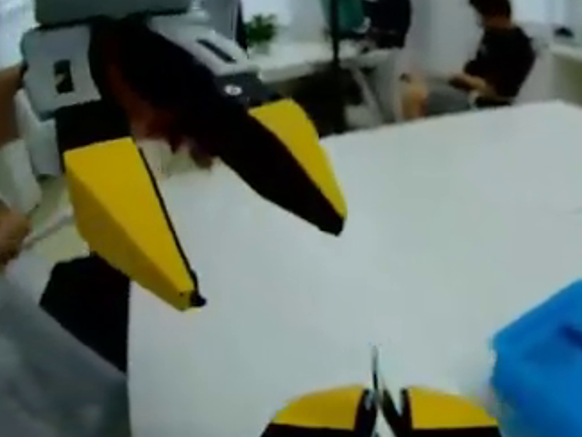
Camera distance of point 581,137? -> 0.653 m
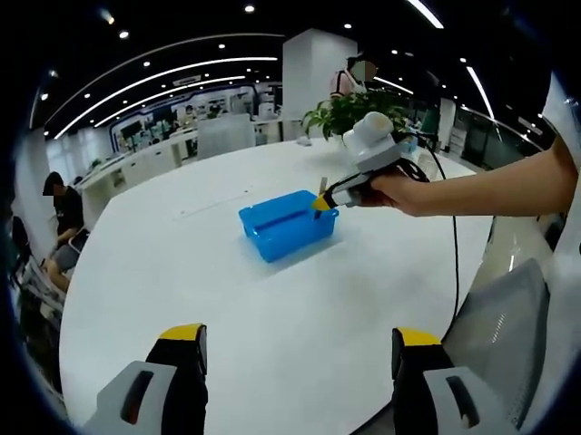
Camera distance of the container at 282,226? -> 0.418 m
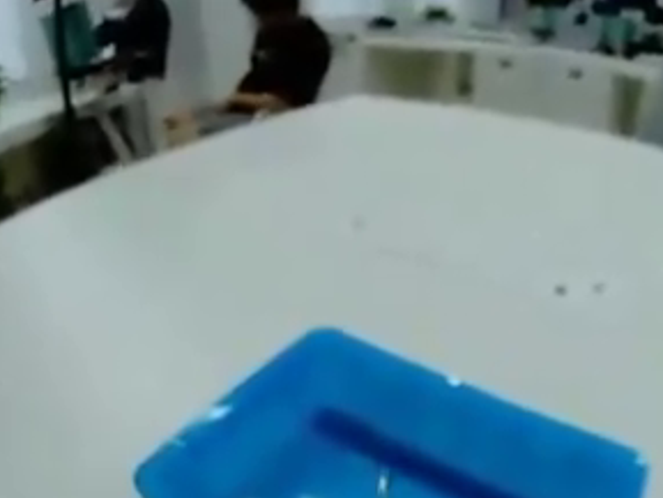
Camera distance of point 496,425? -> 0.186 m
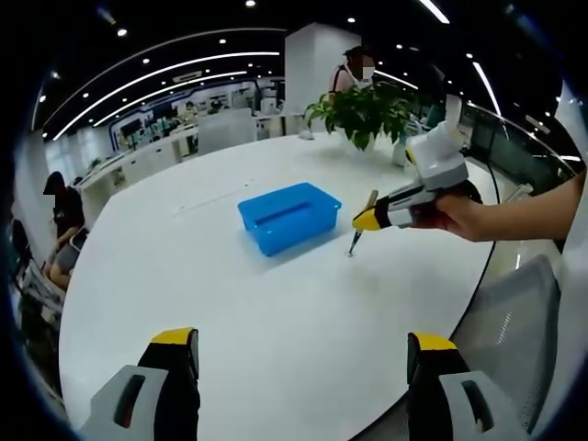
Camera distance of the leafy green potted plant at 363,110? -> 0.512 m
